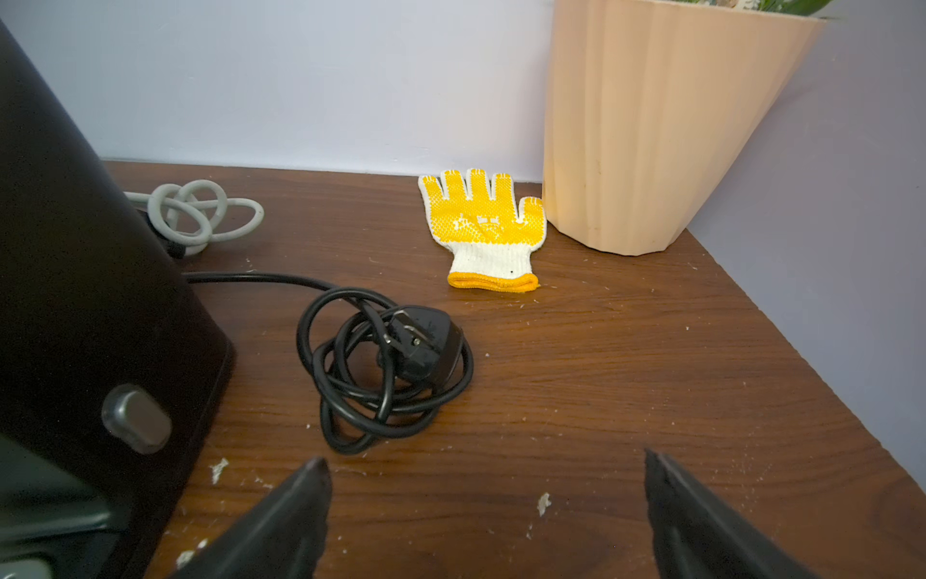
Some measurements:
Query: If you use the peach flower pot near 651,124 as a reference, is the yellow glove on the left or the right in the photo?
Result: left
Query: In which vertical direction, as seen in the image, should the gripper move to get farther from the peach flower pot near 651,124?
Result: down
